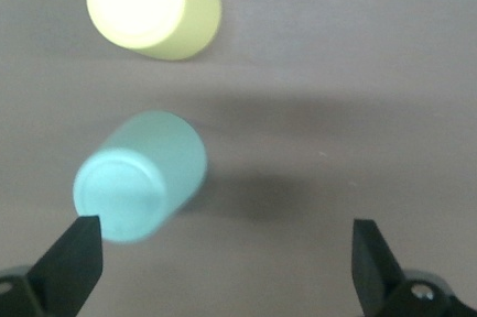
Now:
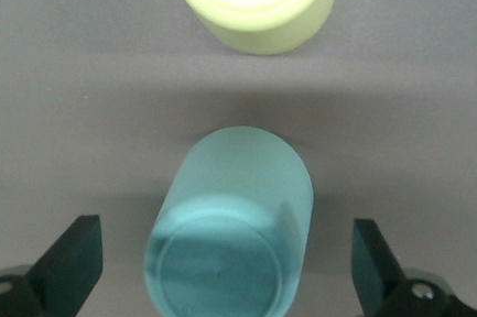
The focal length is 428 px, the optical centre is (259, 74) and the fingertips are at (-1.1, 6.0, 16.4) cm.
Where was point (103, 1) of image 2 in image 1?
[58, 21]
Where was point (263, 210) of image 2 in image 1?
[146, 160]
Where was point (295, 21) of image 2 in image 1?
[167, 42]
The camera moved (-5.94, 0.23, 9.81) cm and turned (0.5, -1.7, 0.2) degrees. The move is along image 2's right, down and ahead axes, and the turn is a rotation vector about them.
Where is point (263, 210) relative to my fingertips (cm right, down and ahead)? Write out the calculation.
Same point in image 1: (146, 160)
Lens distortion: small
Without the rotation = (146, 160) rotated by (-0.5, 1.7, -0.2) degrees = (160, 164)
Shift in x = 160 - 263 = -103 px
Pixels from centre = 160 - 259 = -99 px
Depth = (focal length · move right - pixels from centre · move ahead) / shift = (428 · (-5.94) - (-99) · 9.81) / (-103) = (-2542.32 - (-971.19)) / (-103) = -1571.13 / (-103) = 15.3 cm
Right of the camera = (x - centre x) · depth / focal length = (263 - 259) · 15.3 / 428 = 0.1 cm
Down from the camera = (y - centre y) · depth / focal length = (210 - 74) · 15.3 / 428 = 4.9 cm
From the fingertips = (right, down, depth) - fingertips = (0.1, 4.9, 15.3) - (-1.1, 6.0, 16.4) = (1.2, -1.1, -1.1) cm
If I closed now, would that point be between the fingertips? maybe
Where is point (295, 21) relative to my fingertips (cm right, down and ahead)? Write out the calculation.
Same point in image 1: (167, 42)
Lens distortion: small
Without the rotation = (167, 42) rotated by (-0.5, 1.7, -0.2) degrees = (180, 46)
Shift in x = 180 - 295 = -115 px
Pixels from centre = 180 - 259 = -79 px
Depth = (focal length · move right - pixels from centre · move ahead) / shift = (428 · (-5.94) - (-79) · 9.81) / (-115) = (-2542.32 - (-774.99)) / (-115) = -1767.33 / (-115) = 15.4 cm
Right of the camera = (x - centre x) · depth / focal length = (295 - 259) · 15.4 / 428 = 1.3 cm
Down from the camera = (y - centre y) · depth / focal length = (21 - 74) · 15.4 / 428 = -1.9 cm
From the fingertips = (right, down, depth) - fingertips = (1.3, -1.9, 15.4) - (-1.1, 6.0, 16.4) = (2.4, -7.9, -1.0) cm
If I closed now, would that point be between the fingertips? no
